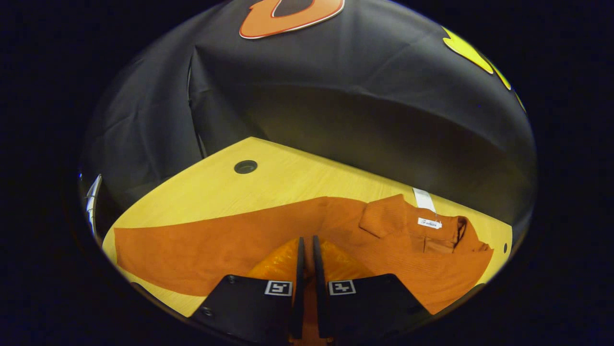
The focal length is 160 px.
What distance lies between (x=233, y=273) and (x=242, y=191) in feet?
0.51

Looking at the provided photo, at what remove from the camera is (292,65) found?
0.21m

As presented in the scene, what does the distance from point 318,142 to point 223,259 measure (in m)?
0.30

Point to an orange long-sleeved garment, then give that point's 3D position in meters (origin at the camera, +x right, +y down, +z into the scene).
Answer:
(216, 245), at (-0.120, 0.101, 0.157)

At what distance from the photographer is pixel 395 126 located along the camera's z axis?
0.21m

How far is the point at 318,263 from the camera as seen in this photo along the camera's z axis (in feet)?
0.32

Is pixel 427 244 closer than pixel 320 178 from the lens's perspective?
Yes

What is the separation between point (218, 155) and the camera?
0.35 meters

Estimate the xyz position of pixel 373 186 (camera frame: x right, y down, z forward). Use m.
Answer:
(0.128, 0.021, 0.281)

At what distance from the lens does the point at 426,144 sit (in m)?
0.20

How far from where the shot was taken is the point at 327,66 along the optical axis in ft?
0.63

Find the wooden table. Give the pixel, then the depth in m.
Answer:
(287,182), 0.276 m

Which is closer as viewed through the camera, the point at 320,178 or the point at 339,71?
the point at 339,71

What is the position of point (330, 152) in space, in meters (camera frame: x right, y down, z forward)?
(0.050, -0.062, 0.338)

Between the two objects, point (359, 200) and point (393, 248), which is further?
point (359, 200)

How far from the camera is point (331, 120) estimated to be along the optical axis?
270 mm

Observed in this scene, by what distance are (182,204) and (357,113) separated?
35.9cm

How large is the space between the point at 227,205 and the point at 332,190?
181mm

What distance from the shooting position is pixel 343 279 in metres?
0.08
